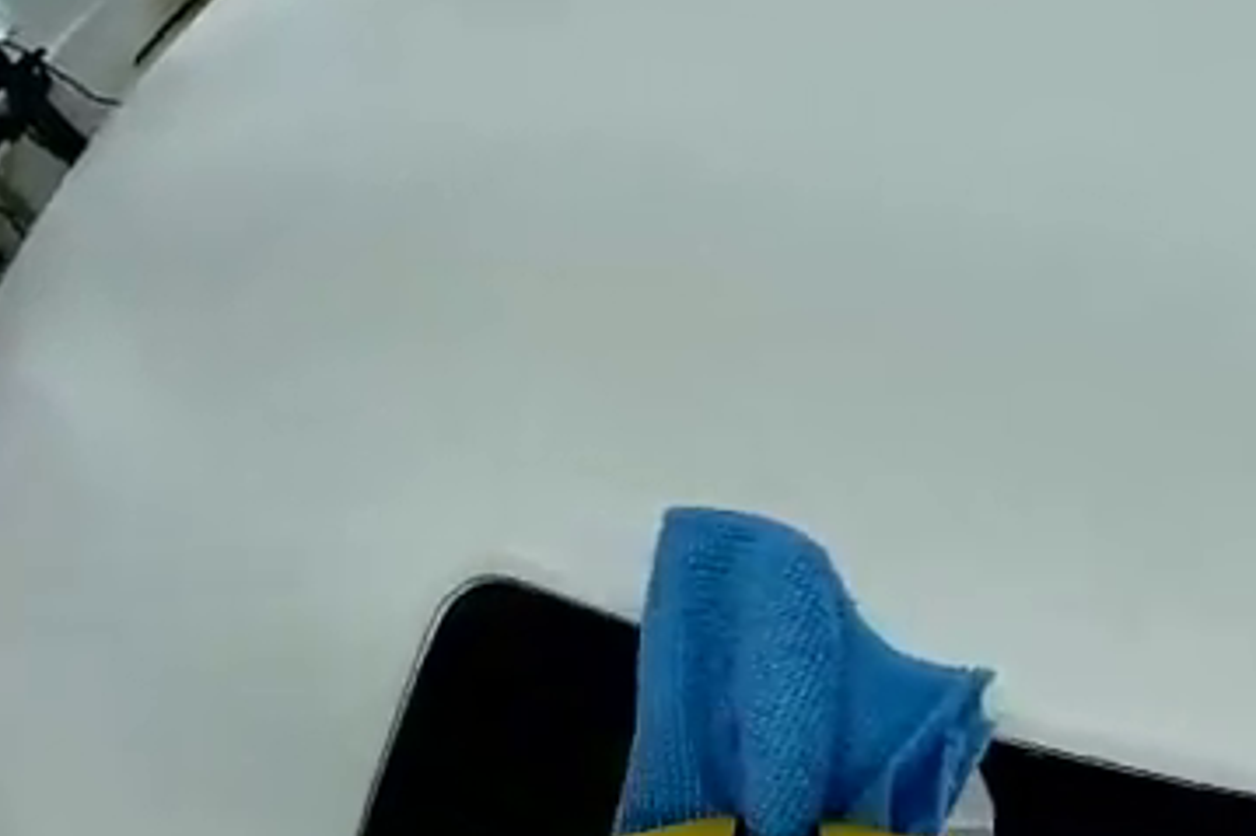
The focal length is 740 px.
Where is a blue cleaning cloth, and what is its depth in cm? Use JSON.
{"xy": [785, 718], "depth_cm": 10.9}
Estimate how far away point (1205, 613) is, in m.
0.14
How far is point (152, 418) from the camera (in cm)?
22.2
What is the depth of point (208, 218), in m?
0.27
